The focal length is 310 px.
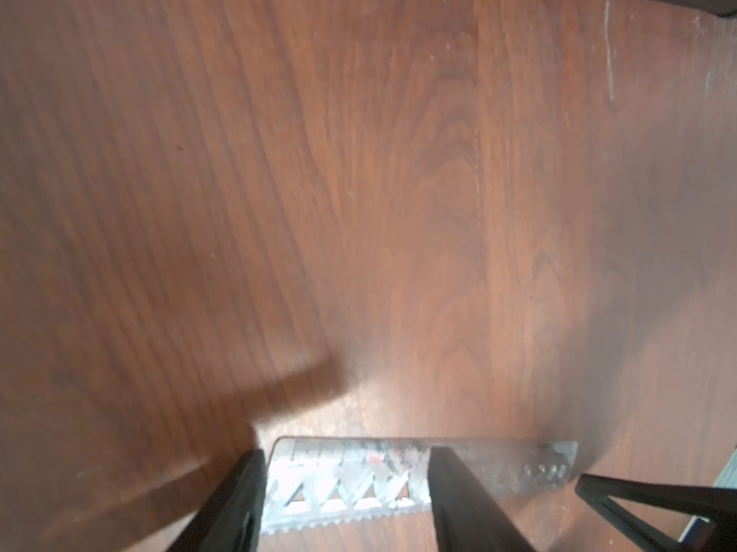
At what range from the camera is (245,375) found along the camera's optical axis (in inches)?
3.59

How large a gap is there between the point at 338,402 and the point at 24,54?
0.378 feet

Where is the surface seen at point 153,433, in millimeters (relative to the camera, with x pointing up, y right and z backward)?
(-40, -59, -80)

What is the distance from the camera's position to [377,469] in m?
0.122

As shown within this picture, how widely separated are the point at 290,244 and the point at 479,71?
0.323 feet

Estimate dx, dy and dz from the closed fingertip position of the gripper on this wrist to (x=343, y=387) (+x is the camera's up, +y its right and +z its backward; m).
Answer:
(0.014, -0.004, -0.016)

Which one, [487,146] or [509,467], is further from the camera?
[509,467]

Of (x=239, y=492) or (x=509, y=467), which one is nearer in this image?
(x=239, y=492)

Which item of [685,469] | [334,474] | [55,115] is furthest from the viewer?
[685,469]

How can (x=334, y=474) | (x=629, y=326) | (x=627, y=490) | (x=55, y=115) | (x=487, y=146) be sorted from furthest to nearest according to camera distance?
(x=629, y=326)
(x=627, y=490)
(x=487, y=146)
(x=334, y=474)
(x=55, y=115)

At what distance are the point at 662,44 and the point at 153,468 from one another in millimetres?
314

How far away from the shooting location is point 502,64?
12.9 centimetres

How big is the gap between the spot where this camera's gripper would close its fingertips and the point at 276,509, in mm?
34

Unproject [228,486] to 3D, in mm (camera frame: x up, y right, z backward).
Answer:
(-48, -34, -73)

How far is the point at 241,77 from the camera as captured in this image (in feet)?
0.263

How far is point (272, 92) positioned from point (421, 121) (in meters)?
0.053

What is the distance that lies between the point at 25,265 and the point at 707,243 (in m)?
0.435

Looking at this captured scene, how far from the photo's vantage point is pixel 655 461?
31.5 cm

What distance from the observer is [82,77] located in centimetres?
6.4

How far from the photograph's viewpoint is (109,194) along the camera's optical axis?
0.069 metres

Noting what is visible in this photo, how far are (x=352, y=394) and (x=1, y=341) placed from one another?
3.68 inches

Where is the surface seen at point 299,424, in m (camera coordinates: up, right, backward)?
(-0.047, -0.024, -0.103)

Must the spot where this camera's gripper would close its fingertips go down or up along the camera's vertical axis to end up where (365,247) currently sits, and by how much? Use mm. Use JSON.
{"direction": "up", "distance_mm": 61}

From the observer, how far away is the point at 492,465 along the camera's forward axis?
0.550ft

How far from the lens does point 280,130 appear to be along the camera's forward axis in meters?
0.087

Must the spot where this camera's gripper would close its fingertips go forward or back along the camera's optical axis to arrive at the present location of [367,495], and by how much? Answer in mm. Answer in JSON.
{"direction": "forward", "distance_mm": 27}

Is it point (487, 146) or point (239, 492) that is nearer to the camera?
point (239, 492)
